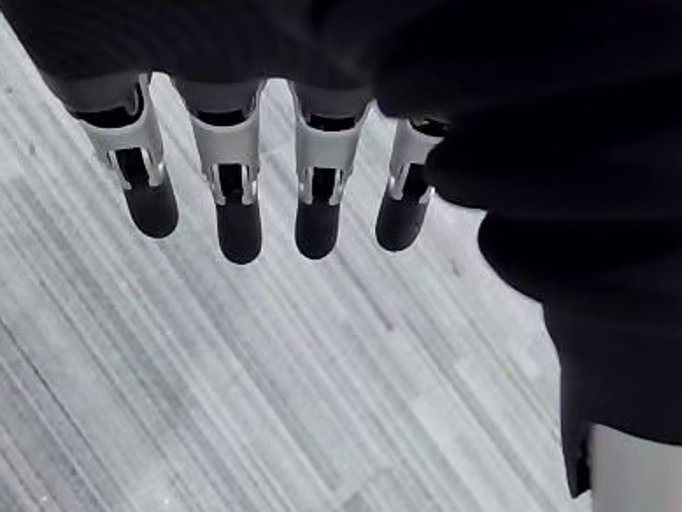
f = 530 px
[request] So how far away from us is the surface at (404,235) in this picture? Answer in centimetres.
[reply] Approx. 17.5 cm.
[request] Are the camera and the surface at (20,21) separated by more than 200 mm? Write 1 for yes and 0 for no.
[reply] 0
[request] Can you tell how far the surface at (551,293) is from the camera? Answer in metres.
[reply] Approx. 0.063 m.
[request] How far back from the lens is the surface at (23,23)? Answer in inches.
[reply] Approx. 3.4 in.
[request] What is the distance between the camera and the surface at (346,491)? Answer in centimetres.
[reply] Approx. 60.5 cm.
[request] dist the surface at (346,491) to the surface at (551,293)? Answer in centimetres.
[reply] Approx. 61.0 cm.
